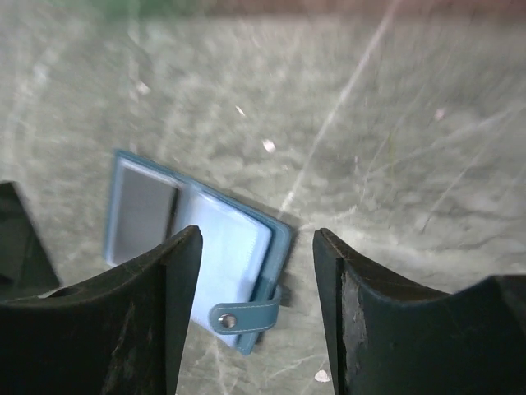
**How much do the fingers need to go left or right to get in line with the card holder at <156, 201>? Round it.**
Left 8 centimeters

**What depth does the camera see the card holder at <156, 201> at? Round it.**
24 centimeters

